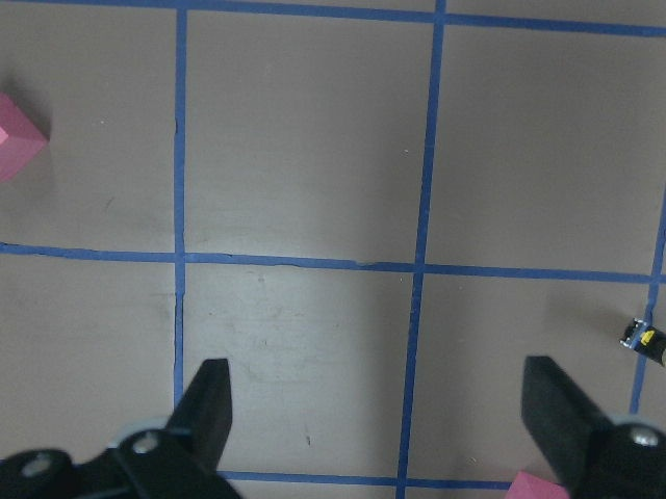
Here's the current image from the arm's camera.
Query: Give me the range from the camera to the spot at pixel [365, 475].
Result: It's roughly 0.526 m from the lens.
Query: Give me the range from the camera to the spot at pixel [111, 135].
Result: It's roughly 0.466 m from the lens.
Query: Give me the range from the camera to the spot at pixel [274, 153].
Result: It's roughly 0.470 m from the lens.
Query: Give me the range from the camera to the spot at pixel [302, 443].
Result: It's roughly 0.520 m from the lens.
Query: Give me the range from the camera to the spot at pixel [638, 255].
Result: It's roughly 0.486 m from the lens.
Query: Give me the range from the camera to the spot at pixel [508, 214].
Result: It's roughly 0.480 m from the lens.
